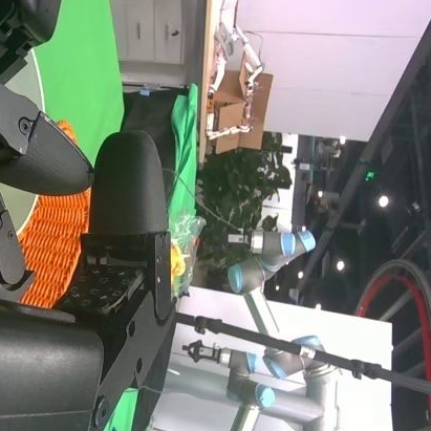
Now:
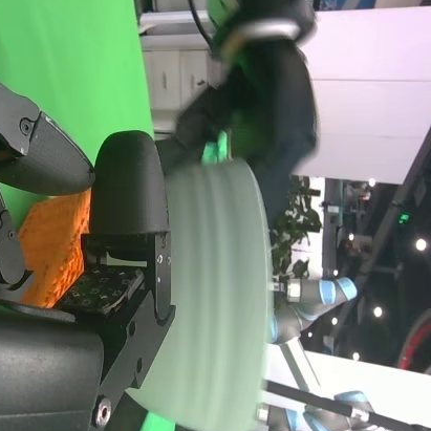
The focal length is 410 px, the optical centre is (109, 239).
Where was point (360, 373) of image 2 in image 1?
[316, 319]
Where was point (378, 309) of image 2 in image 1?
[340, 263]
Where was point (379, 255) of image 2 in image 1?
[344, 211]
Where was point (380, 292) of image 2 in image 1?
[343, 247]
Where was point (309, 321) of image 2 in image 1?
[272, 272]
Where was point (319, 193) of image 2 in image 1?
[291, 150]
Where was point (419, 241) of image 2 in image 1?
[382, 198]
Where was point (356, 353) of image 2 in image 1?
[318, 304]
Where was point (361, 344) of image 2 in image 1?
[323, 296]
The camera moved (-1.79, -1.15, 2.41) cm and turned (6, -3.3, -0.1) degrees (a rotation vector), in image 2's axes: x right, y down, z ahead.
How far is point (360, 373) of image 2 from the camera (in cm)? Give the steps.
Same point in image 1: (316, 319)
Lens distortion: small
Without the rotation = (316, 319) rotated by (-6, 3.3, 0.1) degrees = (353, 368)
Parallax in x = 353 - 360 = -7 px, too small to triangulate
Depth by eye ≈ 173.8 cm
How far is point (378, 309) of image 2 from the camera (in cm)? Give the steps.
Same point in image 1: (340, 263)
Lens distortion: small
Without the rotation = (340, 263) rotated by (-6, 3.3, 0.1) degrees = (375, 309)
Parallax in x = 375 - 378 = -3 px, too small to triangulate
Depth by eye ≈ 473.9 cm
